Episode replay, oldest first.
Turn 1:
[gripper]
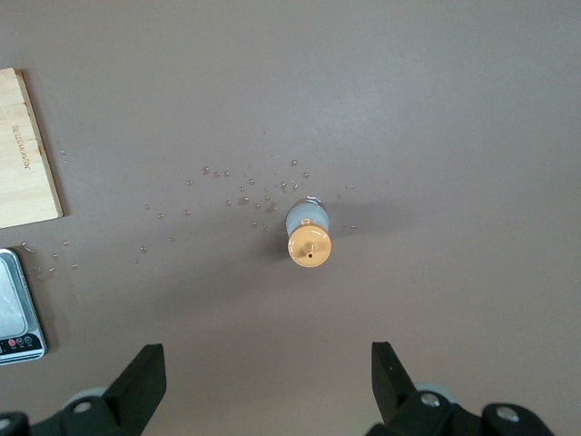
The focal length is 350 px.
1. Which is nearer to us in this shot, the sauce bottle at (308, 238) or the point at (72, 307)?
The sauce bottle at (308, 238)
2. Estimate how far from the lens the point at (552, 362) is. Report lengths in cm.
62.5cm
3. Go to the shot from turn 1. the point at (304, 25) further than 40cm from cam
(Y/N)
Y
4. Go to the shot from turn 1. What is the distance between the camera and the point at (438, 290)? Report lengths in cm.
60.6cm
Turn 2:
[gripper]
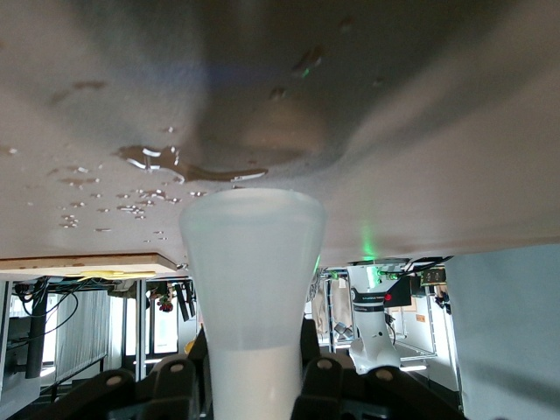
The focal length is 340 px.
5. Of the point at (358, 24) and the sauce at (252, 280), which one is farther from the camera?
The sauce at (252, 280)
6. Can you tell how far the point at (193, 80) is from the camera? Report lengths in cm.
9.0cm
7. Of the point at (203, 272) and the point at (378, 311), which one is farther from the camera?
The point at (378, 311)
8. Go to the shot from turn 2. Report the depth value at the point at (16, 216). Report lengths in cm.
23.3cm
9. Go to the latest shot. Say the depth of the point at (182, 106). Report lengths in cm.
10.3cm
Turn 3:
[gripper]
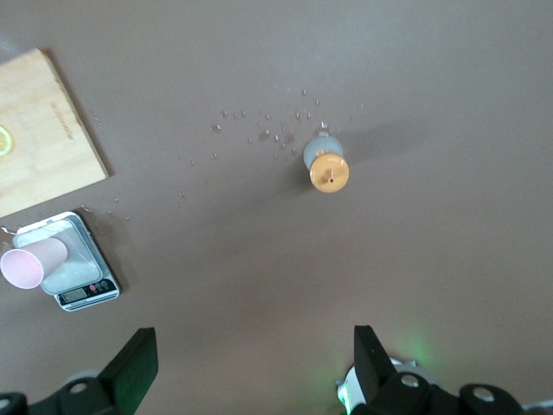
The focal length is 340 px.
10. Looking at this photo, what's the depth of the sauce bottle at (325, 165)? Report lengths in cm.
44.5cm
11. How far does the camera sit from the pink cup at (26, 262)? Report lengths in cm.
57.4cm
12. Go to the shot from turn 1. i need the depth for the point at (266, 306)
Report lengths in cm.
61.7cm
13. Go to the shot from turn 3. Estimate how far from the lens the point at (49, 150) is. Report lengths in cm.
62.0cm
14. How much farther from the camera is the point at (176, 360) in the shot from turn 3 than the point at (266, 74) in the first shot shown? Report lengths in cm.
23.1cm
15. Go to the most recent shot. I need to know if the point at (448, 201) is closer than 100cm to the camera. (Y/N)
Y
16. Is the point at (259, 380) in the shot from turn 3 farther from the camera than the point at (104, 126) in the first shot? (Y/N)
Y
